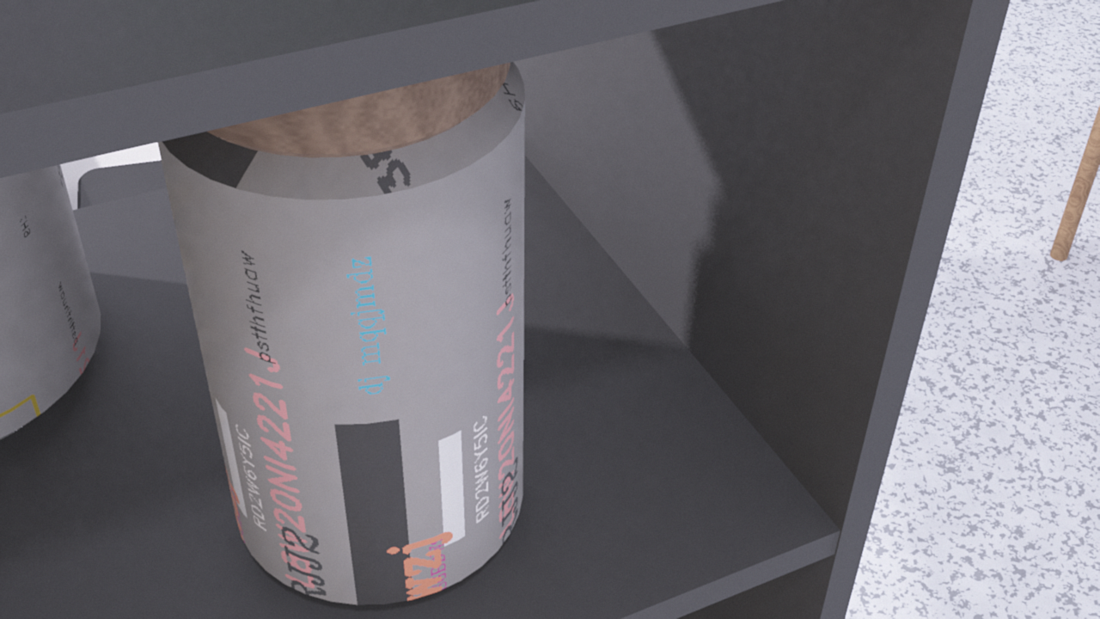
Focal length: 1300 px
The offset in depth of the spot at pixel column 951, row 231 relative to the jar at column 364, row 329 is 1927 millimeters.
The distance from the camera to the spot at pixel column 149, row 313 is 358 millimeters.
From where the picture was taken, the spot at pixel column 742, row 467 is about 318 millimeters away.
As for the spot at pixel column 687, row 618 and the spot at pixel column 865, row 578, the farther away is the spot at pixel column 865, row 578.
